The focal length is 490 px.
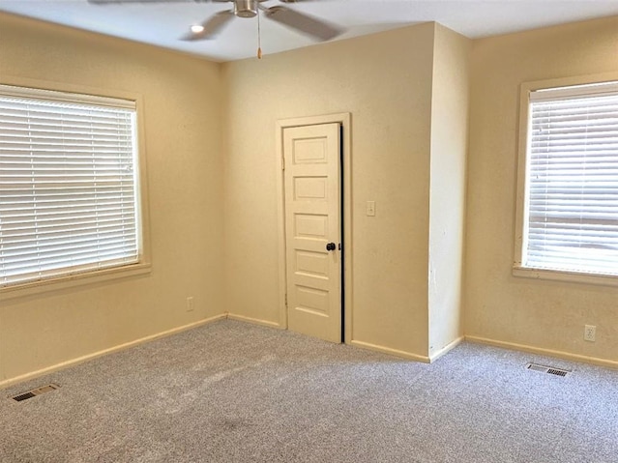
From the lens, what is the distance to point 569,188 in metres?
3.71

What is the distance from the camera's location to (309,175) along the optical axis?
4.22m

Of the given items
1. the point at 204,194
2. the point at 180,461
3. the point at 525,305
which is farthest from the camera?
the point at 204,194

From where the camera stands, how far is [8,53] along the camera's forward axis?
330cm

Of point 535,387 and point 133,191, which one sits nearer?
point 535,387

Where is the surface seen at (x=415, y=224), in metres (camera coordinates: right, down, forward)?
(0.81, -0.05, 3.70)

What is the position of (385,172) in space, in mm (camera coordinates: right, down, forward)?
(596, -461, 3805)

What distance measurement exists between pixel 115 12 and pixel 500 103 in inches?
115

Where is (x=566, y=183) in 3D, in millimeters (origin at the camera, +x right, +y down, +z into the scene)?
(1965, -369, 3725)

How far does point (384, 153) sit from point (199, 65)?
2.01 meters

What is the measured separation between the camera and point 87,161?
3.79 metres

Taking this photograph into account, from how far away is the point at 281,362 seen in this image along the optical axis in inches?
148

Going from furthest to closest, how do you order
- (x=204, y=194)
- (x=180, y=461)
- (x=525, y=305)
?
(x=204, y=194)
(x=525, y=305)
(x=180, y=461)

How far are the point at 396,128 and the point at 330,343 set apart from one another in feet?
6.15

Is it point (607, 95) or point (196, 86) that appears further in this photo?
point (196, 86)

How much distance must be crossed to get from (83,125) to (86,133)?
0.07 m

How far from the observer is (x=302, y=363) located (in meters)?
3.74

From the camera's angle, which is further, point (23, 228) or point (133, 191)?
point (133, 191)

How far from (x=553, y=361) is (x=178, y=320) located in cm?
320

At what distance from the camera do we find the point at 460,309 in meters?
4.19

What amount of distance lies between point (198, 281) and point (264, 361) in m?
1.29

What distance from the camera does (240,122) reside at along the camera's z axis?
4683 millimetres

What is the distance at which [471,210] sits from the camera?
4115 mm
